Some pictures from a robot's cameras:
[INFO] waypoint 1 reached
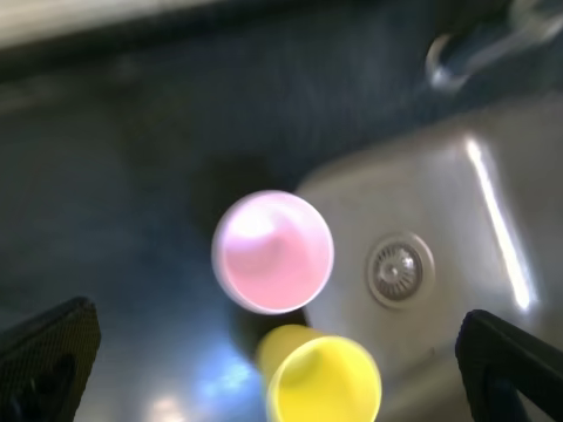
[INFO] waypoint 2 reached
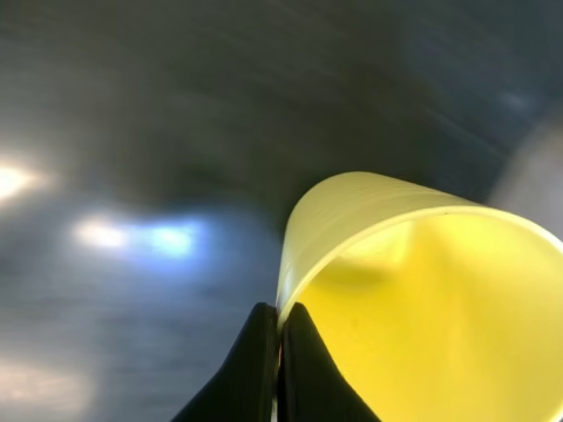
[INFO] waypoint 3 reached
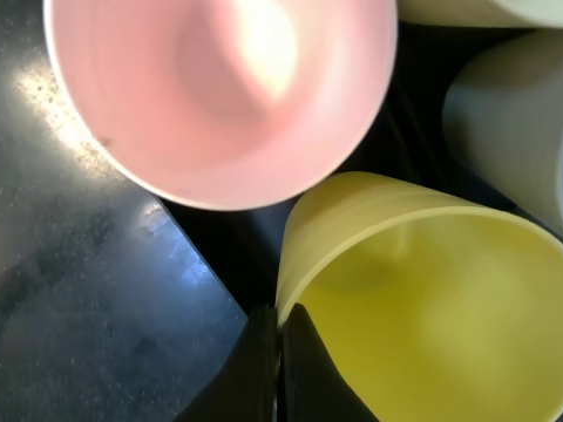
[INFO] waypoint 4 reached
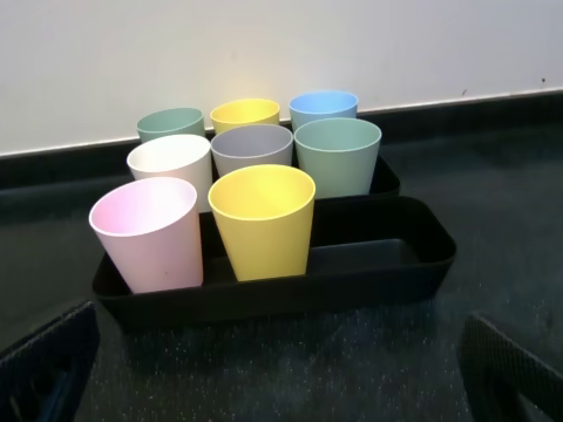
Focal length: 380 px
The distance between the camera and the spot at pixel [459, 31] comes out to 0.45m.
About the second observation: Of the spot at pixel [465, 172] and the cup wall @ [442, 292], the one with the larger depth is the spot at pixel [465, 172].
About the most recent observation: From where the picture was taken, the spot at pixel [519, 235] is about 0.35m away.
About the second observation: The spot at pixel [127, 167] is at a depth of 0.14m.
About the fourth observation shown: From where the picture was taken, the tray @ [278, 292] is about 0.27m away.
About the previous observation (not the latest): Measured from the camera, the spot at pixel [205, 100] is 0.15m away.
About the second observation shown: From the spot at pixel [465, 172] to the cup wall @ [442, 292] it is 0.07m.
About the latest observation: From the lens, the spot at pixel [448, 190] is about 0.42m away.
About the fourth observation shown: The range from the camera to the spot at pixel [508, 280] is 0.30m.
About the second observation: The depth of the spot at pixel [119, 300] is 0.16m.
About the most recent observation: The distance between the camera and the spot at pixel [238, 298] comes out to 0.27m.
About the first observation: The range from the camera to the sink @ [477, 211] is 0.39m.
